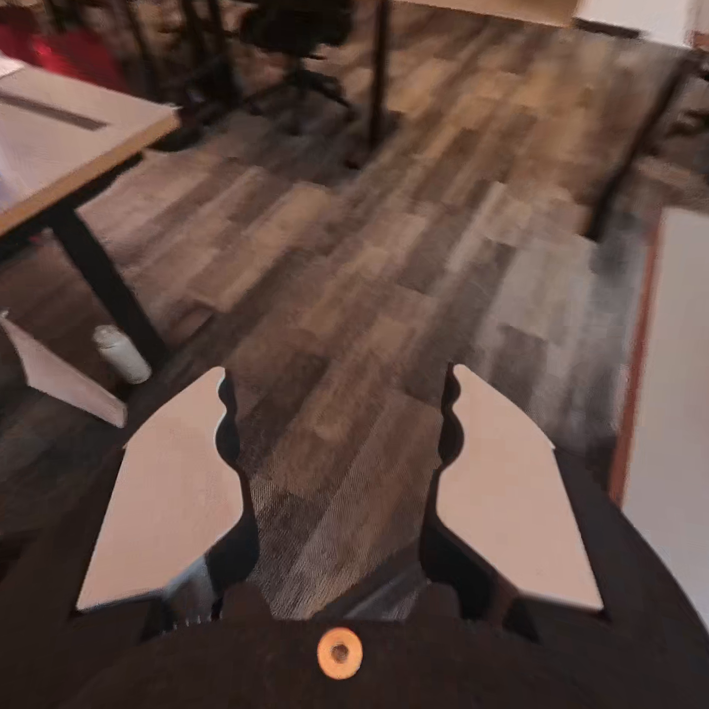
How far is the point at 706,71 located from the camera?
1.495m

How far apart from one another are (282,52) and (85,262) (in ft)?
5.928

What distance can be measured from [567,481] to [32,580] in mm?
102

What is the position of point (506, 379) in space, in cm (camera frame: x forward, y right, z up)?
(140.1, 55.3, -10.3)

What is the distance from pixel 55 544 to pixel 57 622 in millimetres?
16

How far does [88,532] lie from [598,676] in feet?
0.277

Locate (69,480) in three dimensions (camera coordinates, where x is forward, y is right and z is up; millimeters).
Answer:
(1099, -895, -400)

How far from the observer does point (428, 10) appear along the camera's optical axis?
3970 mm

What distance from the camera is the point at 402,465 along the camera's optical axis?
3.872 feet

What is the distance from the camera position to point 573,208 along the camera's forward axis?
6.799ft

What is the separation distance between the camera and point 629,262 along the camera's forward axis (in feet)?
5.981

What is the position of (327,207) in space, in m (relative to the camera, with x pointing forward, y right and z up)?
(2.012, -0.147, 0.736)

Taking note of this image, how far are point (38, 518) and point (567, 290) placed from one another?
210.8 cm

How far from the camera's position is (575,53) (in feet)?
11.090

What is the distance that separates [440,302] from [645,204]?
1.360 meters

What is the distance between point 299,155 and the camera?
7.593 feet

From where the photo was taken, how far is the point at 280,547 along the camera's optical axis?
101.1 cm

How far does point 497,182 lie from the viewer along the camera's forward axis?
86.57 inches
